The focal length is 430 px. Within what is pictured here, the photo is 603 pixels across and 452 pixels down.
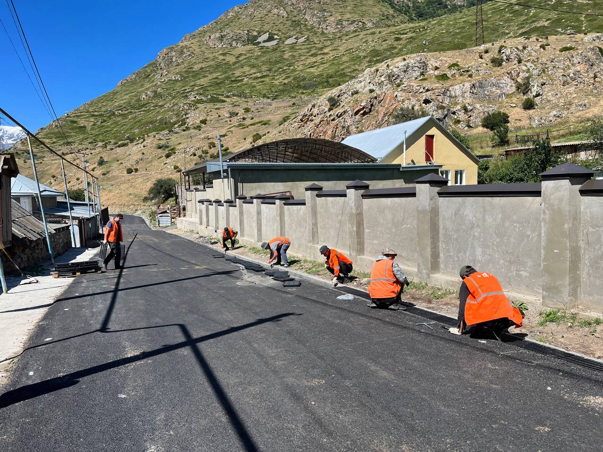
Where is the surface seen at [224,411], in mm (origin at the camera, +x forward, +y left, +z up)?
(4375, 788, -1901)

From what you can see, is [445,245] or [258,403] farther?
[445,245]

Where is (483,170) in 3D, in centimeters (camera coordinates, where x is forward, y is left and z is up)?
(4438, -1889, 579)

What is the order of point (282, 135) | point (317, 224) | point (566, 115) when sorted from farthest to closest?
point (282, 135) → point (566, 115) → point (317, 224)

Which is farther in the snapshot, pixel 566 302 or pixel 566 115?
pixel 566 115

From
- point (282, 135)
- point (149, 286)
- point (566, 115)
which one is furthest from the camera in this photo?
point (282, 135)

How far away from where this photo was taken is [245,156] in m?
31.4

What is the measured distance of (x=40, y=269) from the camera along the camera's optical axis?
16406 millimetres

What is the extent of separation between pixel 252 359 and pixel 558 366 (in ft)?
12.9

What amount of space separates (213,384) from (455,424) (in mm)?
2695

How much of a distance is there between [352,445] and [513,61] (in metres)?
72.9

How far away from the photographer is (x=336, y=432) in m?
3.90

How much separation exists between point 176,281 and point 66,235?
1742cm

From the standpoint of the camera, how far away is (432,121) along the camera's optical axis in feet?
119

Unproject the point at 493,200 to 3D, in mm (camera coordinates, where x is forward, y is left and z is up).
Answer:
(8133, -3651, 479)

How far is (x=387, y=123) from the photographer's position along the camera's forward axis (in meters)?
59.1

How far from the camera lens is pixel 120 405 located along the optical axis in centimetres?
460

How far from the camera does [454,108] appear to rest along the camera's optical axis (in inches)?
2322

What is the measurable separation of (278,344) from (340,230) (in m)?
7.61

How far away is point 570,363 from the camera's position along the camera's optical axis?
545cm

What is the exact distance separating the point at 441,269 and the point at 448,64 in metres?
64.3

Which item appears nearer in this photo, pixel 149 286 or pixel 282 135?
pixel 149 286

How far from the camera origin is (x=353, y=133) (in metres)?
61.0
